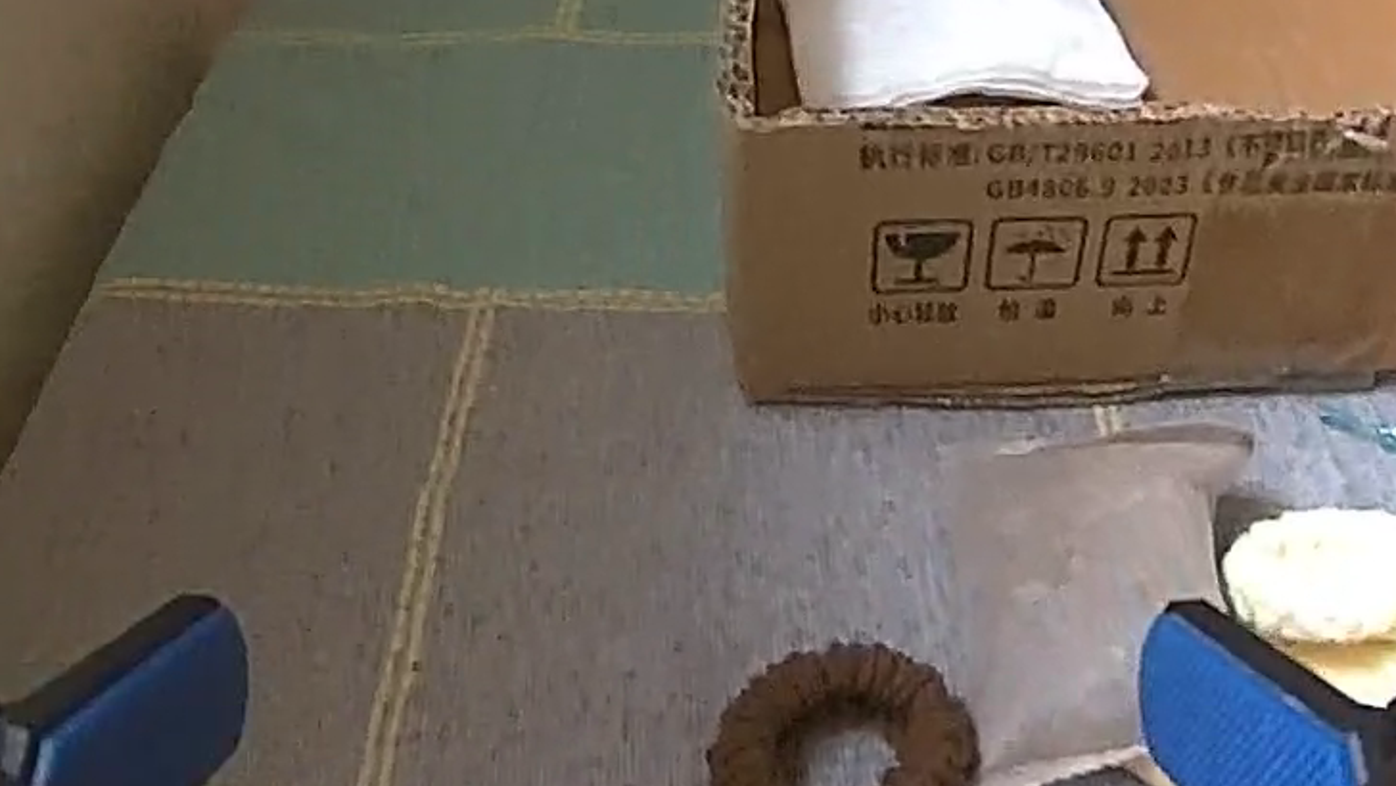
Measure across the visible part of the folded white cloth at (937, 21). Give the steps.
Real size ≈ 9.5 cm
Edges: (787, 22), (1115, 20)
Size in the image = √((1115 − 787)² + (22 − 20)²) = 328 px
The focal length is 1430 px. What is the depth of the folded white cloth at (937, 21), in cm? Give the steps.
Depth = focal length × real size ÷ size in the image = 1430 × 9.5 ÷ 328 = 41.4 cm
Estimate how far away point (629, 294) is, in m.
0.35
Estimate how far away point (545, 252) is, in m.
0.37
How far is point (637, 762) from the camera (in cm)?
25.2
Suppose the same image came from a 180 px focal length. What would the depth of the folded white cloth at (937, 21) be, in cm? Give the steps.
Depth = focal length × real size ÷ size in the image = 180 × 9.5 ÷ 328 = 5.2 cm
